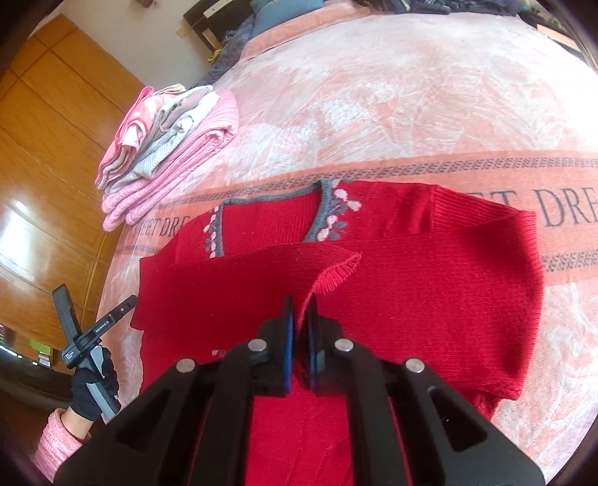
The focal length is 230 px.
Is the sweater seen at (429, 298) nearer than 7.1 centimeters to the camera or not? (Y/N)
=> N.
Does point (282, 280) sit beyond the 9 centimeters mark from the camera? (Y/N)
=> Y.
how far is the sweater seen at (429, 298) from point (429, 306) in real life
=> About 0.6 centimeters apart.
Measure the straight-line distance from point (423, 166) to point (288, 262).
=> The distance is about 16.5 centimeters.
Depth to point (423, 166), please.
=> 19.7 centimeters from the camera.
